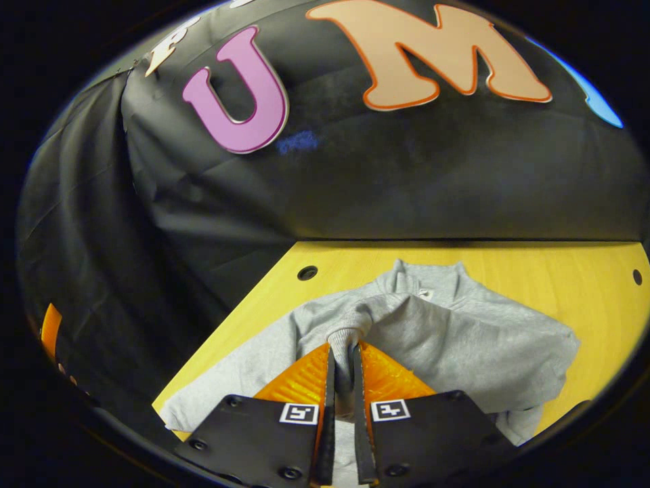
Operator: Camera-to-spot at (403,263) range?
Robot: 17.1 inches.
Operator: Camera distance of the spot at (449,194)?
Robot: 13.4 inches.
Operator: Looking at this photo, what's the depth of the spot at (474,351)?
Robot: 5.9 inches.
